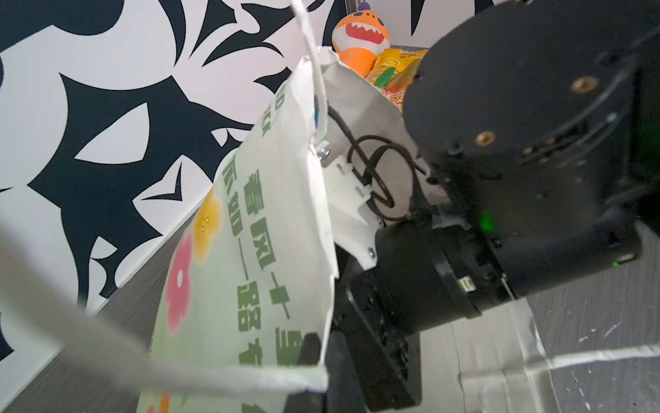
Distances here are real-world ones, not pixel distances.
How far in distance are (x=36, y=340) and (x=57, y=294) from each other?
0.216 ft

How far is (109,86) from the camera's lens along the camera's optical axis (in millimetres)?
375

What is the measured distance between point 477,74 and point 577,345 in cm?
31.5

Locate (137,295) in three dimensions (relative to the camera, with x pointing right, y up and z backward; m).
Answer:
(-0.290, -0.123, -0.427)

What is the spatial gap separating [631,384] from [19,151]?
0.666 metres

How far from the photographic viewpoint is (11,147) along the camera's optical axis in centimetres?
32.1

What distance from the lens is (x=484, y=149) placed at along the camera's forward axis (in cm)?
7.7

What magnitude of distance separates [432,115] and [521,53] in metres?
0.027

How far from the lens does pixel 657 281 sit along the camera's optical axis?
11.61 inches

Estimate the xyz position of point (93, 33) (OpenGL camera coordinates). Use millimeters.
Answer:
(-305, 208, -344)

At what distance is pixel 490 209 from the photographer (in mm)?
103

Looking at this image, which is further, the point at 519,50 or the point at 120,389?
the point at 120,389

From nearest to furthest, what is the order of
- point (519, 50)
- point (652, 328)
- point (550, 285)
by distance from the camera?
point (519, 50) → point (550, 285) → point (652, 328)

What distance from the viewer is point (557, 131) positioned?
0.070 metres

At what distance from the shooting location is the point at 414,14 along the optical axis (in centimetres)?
65.4

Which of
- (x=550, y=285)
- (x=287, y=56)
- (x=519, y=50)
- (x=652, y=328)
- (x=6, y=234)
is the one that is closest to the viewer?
(x=519, y=50)

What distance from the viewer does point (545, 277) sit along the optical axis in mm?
129

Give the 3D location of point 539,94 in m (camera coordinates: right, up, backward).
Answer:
(0.054, 0.027, -0.074)

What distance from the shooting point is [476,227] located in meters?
0.125

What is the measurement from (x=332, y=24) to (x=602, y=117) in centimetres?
73.6

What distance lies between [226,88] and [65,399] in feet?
1.568

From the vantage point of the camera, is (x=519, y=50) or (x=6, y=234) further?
(x=6, y=234)

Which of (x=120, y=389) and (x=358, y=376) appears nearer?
(x=358, y=376)
